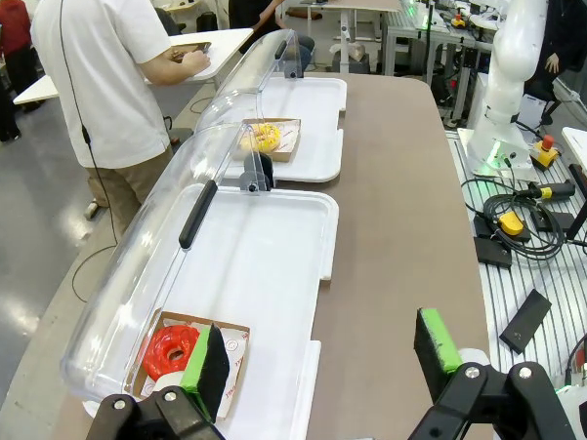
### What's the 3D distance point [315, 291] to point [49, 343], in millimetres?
1552 mm

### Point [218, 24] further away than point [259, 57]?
yes

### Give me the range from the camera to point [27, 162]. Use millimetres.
2476 mm

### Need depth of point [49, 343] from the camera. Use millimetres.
1343 mm

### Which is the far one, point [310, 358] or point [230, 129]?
point [230, 129]

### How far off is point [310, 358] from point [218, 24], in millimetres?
4015 mm

